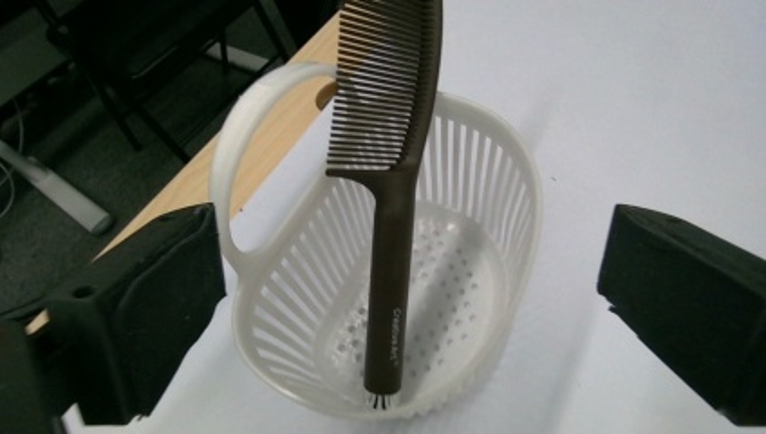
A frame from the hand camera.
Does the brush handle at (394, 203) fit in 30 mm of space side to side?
yes
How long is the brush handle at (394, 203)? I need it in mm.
~86 mm
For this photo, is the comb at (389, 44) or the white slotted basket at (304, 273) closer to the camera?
the comb
